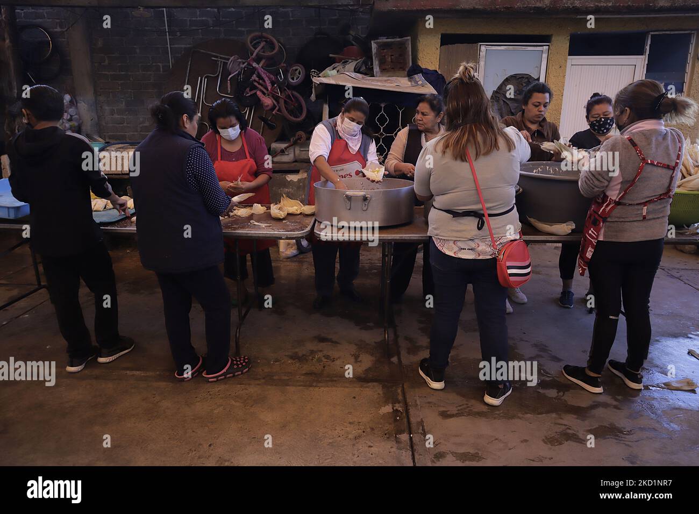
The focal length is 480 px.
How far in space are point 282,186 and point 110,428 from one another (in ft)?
14.3

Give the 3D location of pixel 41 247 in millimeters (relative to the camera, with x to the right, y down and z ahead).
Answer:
(-1990, -61, 3088)

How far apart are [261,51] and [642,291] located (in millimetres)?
5997

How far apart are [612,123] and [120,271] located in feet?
17.0

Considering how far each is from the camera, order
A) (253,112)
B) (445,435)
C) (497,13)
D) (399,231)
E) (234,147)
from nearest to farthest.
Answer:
(445,435)
(399,231)
(234,147)
(497,13)
(253,112)

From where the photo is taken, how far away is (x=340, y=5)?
6.45 metres

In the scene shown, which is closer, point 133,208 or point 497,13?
point 133,208

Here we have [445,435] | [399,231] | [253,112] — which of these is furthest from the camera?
[253,112]

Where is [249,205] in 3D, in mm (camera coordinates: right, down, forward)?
(-849, -439, 4051)

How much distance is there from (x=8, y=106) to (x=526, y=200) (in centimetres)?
744

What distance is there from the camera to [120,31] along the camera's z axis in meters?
7.48

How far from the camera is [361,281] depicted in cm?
511

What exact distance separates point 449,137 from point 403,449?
1702mm

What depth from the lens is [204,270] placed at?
2.96 m

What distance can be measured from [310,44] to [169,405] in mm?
5884

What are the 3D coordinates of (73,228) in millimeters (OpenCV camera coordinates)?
(-1771, -181, 3076)

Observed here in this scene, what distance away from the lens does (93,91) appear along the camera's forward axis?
7.61 meters

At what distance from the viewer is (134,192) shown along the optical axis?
2811 millimetres

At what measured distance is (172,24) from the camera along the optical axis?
743cm

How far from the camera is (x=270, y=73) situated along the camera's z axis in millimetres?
6938

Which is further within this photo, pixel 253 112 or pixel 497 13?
pixel 253 112
